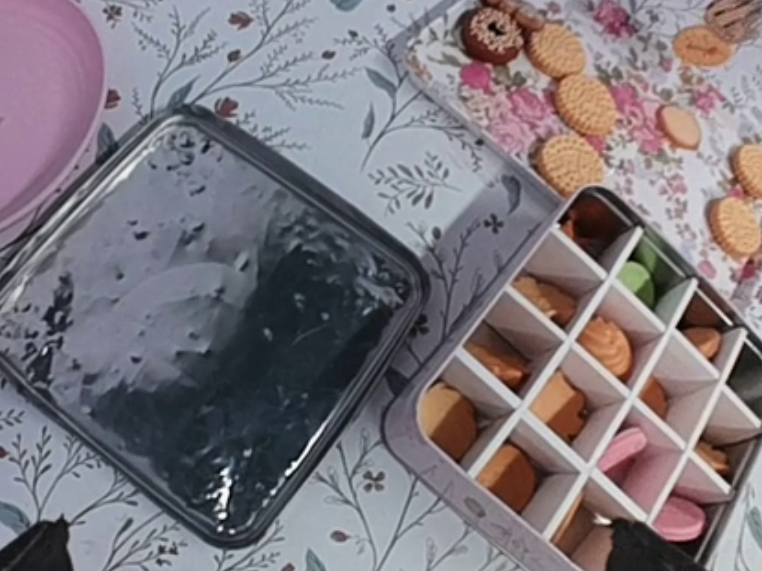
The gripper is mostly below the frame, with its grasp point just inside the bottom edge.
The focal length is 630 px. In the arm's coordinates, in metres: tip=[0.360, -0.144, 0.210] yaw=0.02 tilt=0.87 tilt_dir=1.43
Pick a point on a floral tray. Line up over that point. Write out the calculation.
Floral tray: at (667, 182)
Spot straight below the gripper: (262, 527)
Gap right in the picture ≈ 0.277 m
Gap up in the picture ≈ 0.216 m
Picture right, in the arm's axes = (cos(yaw), sin(yaw)) = (cos(0.02), sin(0.02)) = (1.000, 0.020)
Picture up, in the arm's axes = (-sin(yaw), cos(yaw)) = (-0.020, 1.000)
Move = gap right * picture right + gap up * picture up = 0.277 * (1.000, 0.020) + 0.216 * (-0.020, 1.000) = (0.273, 0.222) m
Target = tip + move = (0.360, -0.144) + (0.273, 0.222) = (0.633, 0.078) m
Length of the move = sqrt(0.273^2 + 0.222^2) = 0.352 m
Lined up before moving (within 0.02 m)? 0.352 >= 0.02, so no
